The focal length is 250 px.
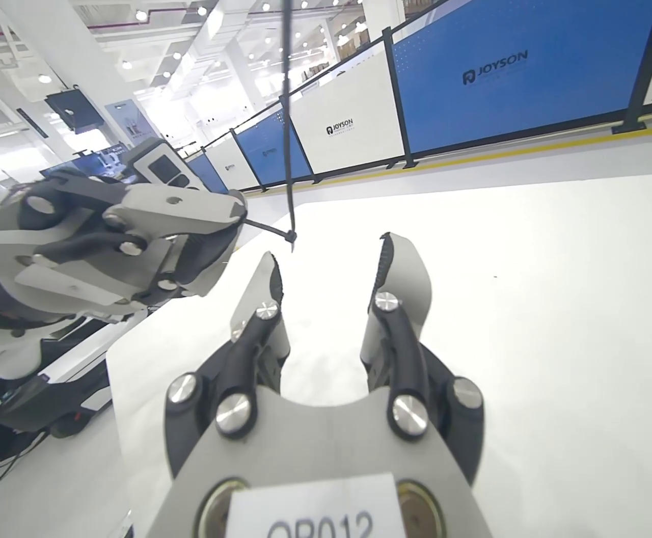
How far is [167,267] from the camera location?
164mm

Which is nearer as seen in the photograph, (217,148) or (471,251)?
(471,251)

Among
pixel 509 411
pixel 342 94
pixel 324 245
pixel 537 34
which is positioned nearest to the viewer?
pixel 509 411

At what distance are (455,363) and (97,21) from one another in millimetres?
7334

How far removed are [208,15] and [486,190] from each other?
7.545 metres

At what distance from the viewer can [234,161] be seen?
3.813 meters

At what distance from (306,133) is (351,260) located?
113.31 inches

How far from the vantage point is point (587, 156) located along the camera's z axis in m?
1.421

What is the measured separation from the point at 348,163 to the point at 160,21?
5.524 meters

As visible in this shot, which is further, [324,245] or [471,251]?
[324,245]

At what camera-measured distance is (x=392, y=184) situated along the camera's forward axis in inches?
84.64

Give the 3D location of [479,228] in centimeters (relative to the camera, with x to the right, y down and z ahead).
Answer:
(21.2, -4.0, 32.7)

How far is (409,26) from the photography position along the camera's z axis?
67.94 inches

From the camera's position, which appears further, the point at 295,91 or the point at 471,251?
the point at 295,91

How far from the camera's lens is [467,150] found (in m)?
2.076

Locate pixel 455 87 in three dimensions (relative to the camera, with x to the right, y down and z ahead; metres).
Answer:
(0.981, -1.334, 1.811)

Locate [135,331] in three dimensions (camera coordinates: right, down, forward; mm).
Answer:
(-391, 150, 451)

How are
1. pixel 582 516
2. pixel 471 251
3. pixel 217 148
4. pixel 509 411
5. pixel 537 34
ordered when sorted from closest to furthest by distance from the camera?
pixel 582 516 → pixel 509 411 → pixel 471 251 → pixel 537 34 → pixel 217 148

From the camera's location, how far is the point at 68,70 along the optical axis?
138.33 inches

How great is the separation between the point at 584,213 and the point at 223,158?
14.832 ft

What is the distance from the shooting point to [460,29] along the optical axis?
159.8cm

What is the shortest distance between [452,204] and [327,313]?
0.288 meters

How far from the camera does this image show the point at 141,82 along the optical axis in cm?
482.4
